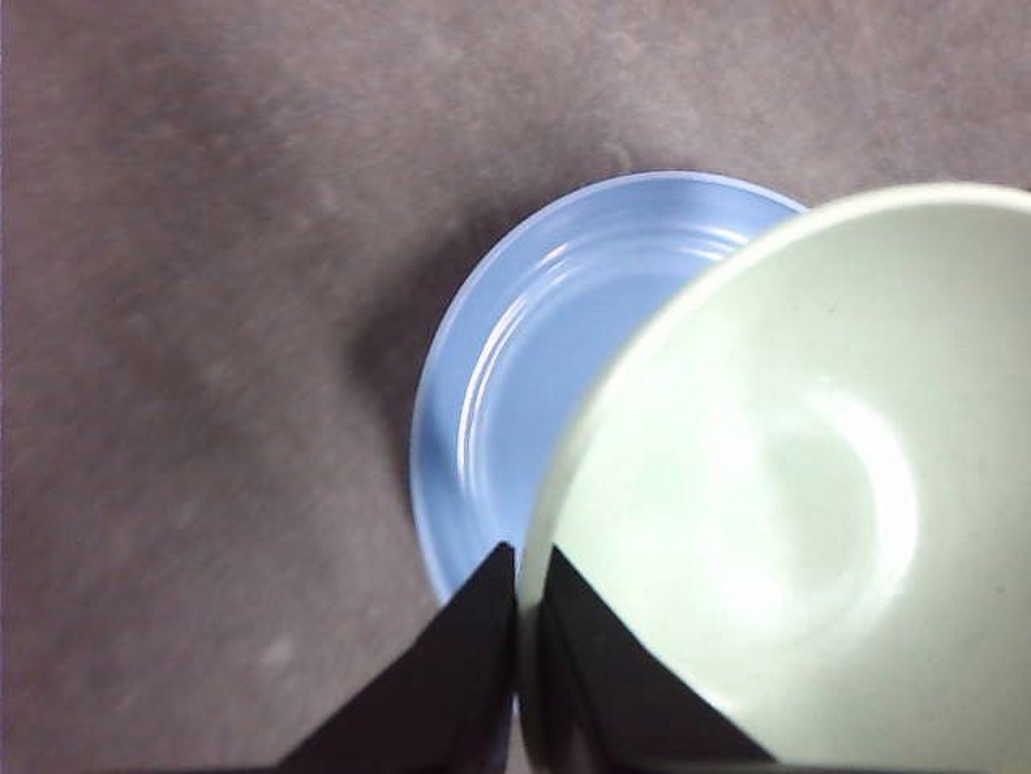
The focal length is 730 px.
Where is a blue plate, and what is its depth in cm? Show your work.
Location: (585, 270)
Edge pixels: (414, 510), (694, 172)
Span in pixels = sqrt((694 - 414)^2 + (510 - 172)^2) = 439 px
Real span: about 15.3 cm
Depth = focal length * real span / span in pixels = 730 * 15.3 / 439 = 25.4 cm
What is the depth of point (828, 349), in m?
0.14
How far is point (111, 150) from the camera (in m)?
0.24
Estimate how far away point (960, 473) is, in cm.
15.4
